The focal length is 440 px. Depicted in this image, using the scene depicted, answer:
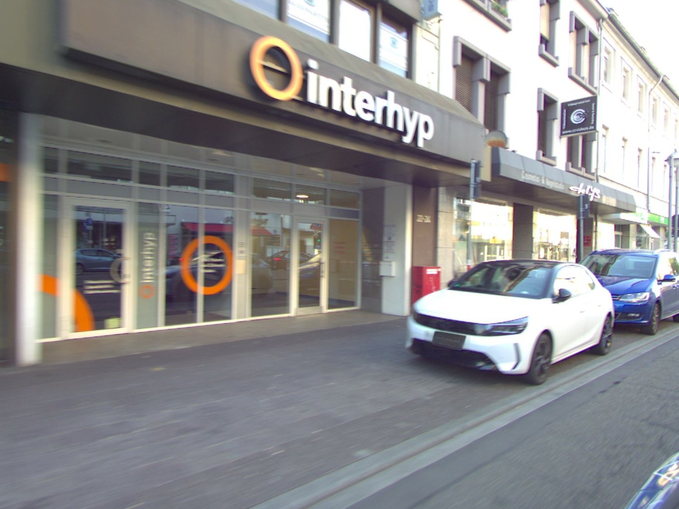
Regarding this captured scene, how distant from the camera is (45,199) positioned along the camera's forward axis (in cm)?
647

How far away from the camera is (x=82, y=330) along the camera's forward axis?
22.5 feet

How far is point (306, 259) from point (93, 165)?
7669 millimetres

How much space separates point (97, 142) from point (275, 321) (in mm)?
4432

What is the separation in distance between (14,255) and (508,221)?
12.3 metres

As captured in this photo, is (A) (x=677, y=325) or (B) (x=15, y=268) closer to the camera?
(B) (x=15, y=268)

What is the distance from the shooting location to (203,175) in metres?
8.29

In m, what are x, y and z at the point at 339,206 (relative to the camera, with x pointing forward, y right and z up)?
(10.77, -0.02, 1.14)

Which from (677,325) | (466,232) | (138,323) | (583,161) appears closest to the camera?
(138,323)

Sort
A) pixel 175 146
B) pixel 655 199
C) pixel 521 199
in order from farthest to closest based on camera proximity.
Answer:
pixel 655 199, pixel 521 199, pixel 175 146

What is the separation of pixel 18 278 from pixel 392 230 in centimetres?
767

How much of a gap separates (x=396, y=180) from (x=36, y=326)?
7.80 m

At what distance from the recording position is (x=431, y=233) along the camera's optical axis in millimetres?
10963

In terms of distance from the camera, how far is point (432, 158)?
8.24 meters

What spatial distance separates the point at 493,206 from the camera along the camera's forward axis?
13902mm

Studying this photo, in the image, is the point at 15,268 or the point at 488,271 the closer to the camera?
the point at 15,268

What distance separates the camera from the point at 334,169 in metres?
8.79

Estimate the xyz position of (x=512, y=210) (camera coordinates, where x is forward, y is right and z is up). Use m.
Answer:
(13.68, 5.19, 1.29)

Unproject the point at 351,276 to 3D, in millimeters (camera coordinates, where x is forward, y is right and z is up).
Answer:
(12721, 316, -604)

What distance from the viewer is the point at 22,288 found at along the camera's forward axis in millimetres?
5098

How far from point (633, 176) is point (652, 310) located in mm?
16896

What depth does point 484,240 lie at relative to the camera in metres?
14.0

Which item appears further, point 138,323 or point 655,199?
point 655,199
